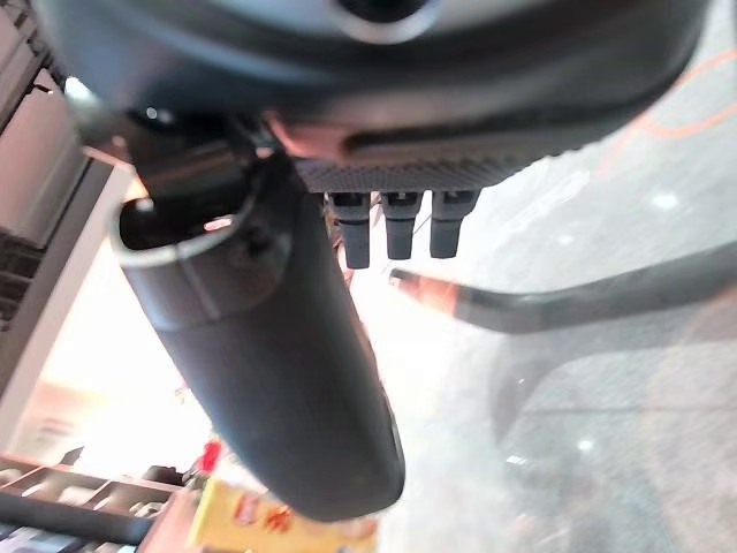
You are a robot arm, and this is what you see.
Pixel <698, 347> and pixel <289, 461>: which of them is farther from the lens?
pixel <698, 347>
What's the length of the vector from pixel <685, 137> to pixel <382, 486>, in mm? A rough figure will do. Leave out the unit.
227
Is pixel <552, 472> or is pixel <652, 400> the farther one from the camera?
pixel <552, 472>
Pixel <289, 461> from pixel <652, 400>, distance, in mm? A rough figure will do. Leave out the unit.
164
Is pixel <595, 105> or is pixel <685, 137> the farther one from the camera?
pixel <685, 137>
